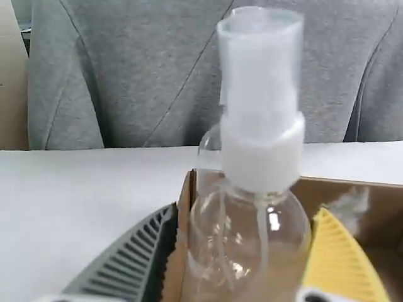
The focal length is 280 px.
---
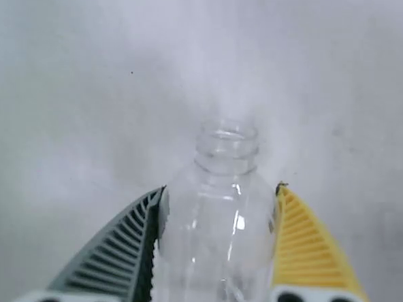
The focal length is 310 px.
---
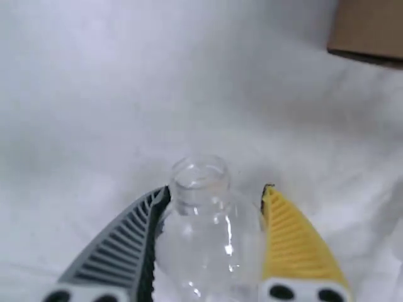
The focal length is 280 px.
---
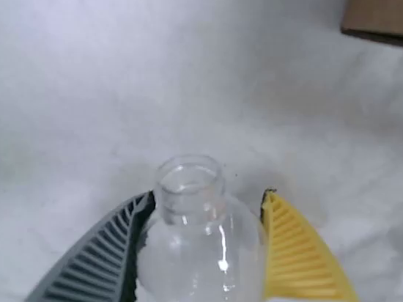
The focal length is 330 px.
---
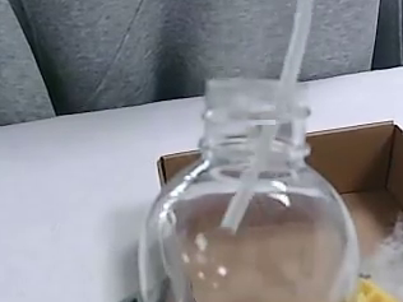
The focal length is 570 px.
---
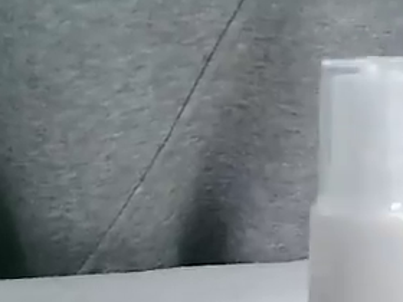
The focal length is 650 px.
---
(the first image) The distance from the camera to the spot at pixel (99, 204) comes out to 9.9 inches.
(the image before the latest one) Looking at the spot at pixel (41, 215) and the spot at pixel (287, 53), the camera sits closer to the spot at pixel (41, 215).
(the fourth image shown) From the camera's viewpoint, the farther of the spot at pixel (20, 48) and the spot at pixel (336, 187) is the spot at pixel (336, 187).
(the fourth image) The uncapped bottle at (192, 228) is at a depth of 5.1 inches.
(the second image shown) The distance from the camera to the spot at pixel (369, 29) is 5.9 inches.
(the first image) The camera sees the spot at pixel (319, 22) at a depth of 12.4 inches.
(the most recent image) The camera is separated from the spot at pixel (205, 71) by 13.6 inches.
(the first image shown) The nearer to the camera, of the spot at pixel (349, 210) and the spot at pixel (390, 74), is the spot at pixel (349, 210).
